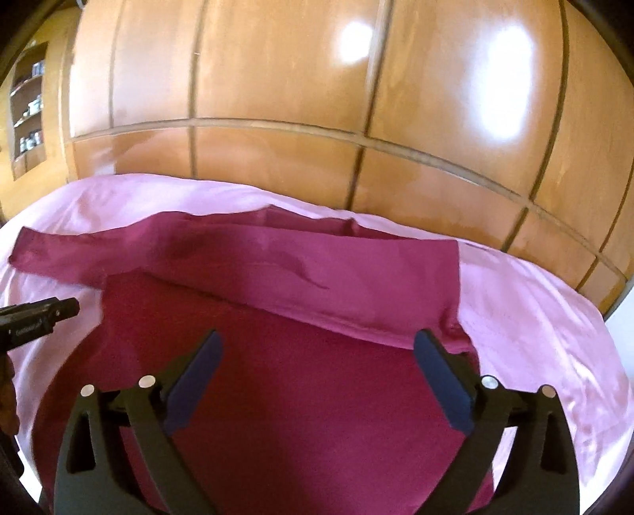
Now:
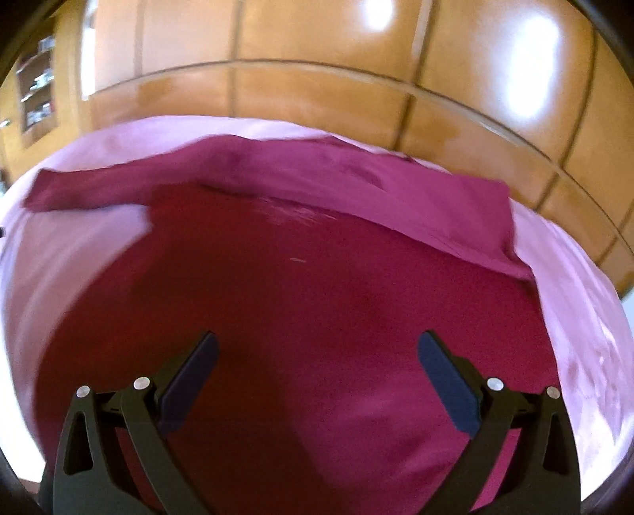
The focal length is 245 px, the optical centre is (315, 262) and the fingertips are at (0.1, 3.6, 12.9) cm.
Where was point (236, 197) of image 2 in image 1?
[176, 289]
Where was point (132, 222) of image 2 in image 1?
[90, 306]
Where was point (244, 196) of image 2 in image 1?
[182, 288]
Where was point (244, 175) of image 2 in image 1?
[182, 262]
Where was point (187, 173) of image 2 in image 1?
[135, 259]
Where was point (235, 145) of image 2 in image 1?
[179, 226]
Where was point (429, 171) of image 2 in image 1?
[362, 242]
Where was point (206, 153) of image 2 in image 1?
[153, 236]
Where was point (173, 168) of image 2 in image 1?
[124, 251]
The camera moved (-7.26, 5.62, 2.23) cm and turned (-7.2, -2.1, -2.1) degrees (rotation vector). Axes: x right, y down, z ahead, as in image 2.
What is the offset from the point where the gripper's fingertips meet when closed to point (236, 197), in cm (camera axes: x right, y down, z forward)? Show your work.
Match in image 1: (176, 289)
Lens distortion: too large to triangulate
Depth by eye ≈ 22.8 cm
Right of the camera ≈ -7.9 cm
Down from the camera ≈ -6.5 cm
From the fingertips = (right, down, depth) - fingertips = (-7.9, -6.5, 22.8) - (0.1, 3.6, 12.9) = (-8.0, -10.1, 9.9) cm
Between the fingers? no
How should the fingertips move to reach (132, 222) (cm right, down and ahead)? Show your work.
Match in image 1: (90, 306)
Lens distortion: too large to triangulate
Depth by eye ≈ 22.9 cm
Right of the camera ≈ -22.1 cm
Down from the camera ≈ -4.9 cm
From the fingertips = (right, down, depth) - fingertips = (-22.1, -4.9, 22.9) - (0.1, 3.6, 12.9) = (-22.2, -8.5, 10.0) cm
Between the fingers? no
